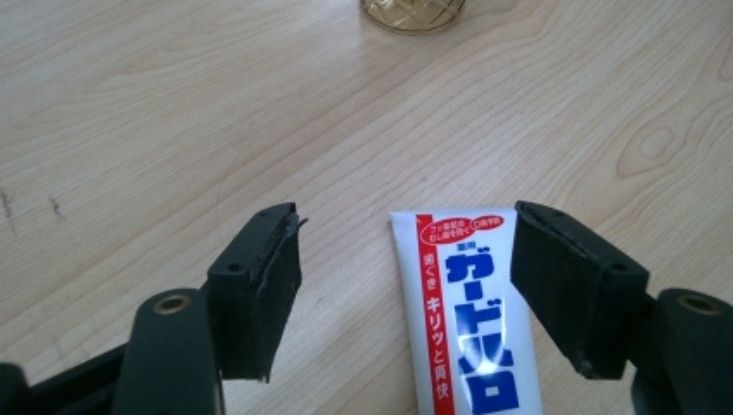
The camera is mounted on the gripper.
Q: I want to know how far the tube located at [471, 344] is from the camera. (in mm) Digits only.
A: 136
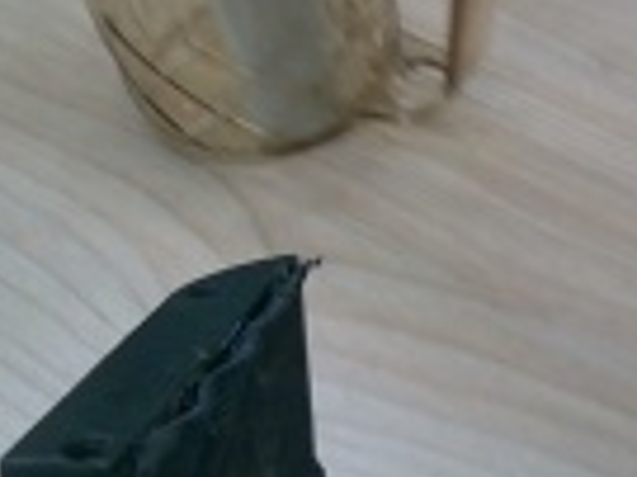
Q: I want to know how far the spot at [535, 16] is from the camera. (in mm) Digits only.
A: 289
